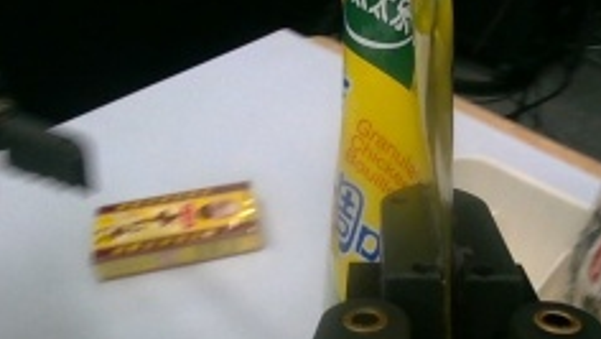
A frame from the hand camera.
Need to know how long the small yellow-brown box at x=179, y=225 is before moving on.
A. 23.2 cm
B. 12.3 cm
B
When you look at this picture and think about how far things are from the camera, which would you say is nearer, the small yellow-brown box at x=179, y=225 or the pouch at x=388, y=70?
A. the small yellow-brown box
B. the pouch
B
